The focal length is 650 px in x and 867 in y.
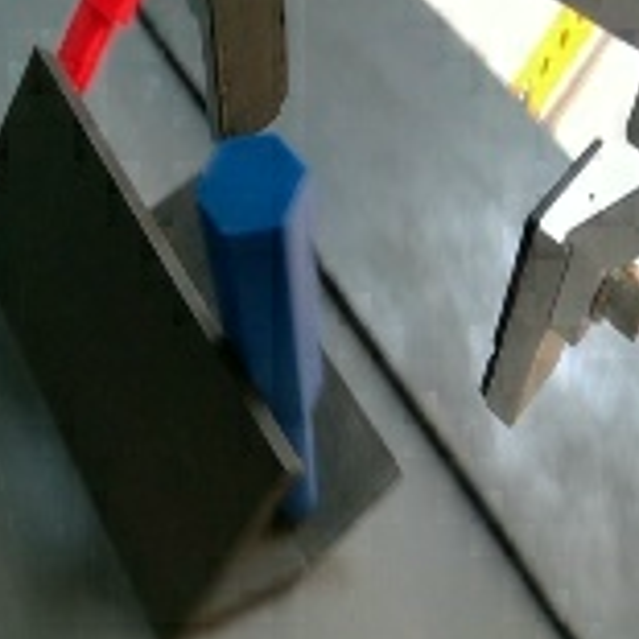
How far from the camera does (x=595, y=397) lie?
376mm

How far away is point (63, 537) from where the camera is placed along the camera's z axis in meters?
0.151

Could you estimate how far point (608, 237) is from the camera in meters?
0.097

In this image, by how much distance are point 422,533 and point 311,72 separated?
0.283 meters

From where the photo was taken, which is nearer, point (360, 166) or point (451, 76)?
point (360, 166)

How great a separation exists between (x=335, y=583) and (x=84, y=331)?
0.104 meters

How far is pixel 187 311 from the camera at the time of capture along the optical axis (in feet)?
0.493

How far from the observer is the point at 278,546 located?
19.3 cm

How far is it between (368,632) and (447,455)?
0.160 meters

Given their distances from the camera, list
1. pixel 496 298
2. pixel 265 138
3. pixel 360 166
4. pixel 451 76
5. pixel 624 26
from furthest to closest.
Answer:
pixel 451 76
pixel 360 166
pixel 496 298
pixel 265 138
pixel 624 26

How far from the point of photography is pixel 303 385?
0.154m

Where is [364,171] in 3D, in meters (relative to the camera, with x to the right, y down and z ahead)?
(0.031, -0.074, 0.438)

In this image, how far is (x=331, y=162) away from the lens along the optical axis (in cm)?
43.9

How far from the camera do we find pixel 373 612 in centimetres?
22.0

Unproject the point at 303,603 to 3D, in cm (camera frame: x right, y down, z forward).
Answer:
(-0.5, 6.6, 19.6)

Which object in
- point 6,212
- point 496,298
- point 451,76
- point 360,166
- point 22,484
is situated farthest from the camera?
point 451,76

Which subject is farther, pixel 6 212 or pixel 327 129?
pixel 327 129

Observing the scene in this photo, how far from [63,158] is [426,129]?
325 mm

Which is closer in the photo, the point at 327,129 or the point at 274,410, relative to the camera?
the point at 274,410

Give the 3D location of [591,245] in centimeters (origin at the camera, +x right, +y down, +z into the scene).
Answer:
(4.2, -0.8, 9.9)

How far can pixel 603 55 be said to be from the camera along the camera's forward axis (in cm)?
52.2

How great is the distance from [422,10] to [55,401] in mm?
424

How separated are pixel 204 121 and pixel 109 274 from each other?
301 millimetres
